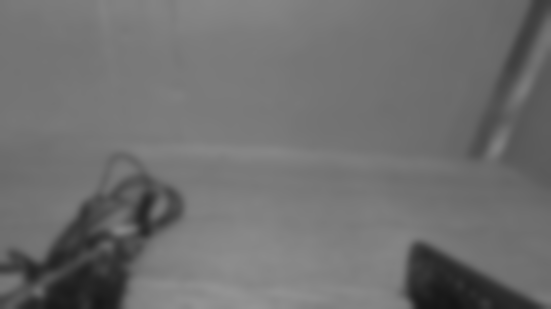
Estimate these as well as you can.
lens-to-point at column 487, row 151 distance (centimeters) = 63.5
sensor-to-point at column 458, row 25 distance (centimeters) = 53.0
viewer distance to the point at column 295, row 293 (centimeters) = 29.3
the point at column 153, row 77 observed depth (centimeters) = 57.9
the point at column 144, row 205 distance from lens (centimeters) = 39.4
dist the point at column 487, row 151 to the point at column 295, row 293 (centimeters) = 60.0
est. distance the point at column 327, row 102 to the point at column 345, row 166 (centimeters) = 14.3
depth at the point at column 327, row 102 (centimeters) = 59.5
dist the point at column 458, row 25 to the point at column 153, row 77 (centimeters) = 61.5
